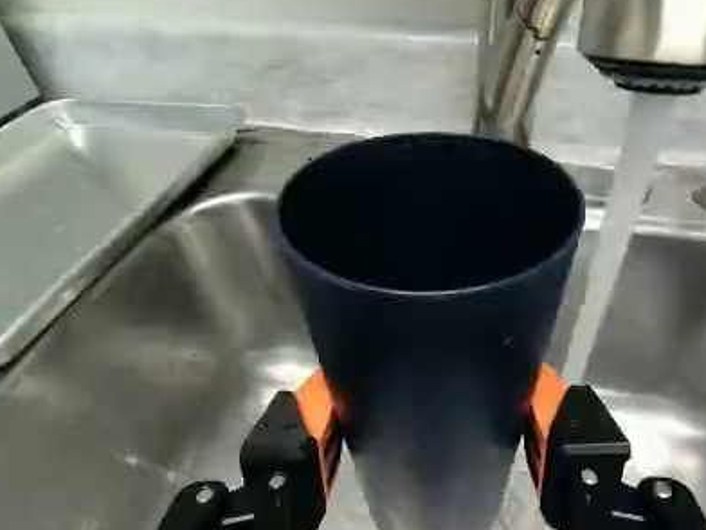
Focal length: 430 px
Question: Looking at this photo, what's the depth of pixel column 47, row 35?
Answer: 0.512 m

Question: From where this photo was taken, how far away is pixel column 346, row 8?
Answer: 0.423 m

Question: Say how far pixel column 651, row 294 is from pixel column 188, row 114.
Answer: 0.481 m

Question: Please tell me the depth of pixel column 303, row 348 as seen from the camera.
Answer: 0.476 m

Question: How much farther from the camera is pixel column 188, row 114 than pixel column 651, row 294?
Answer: 0.163 m

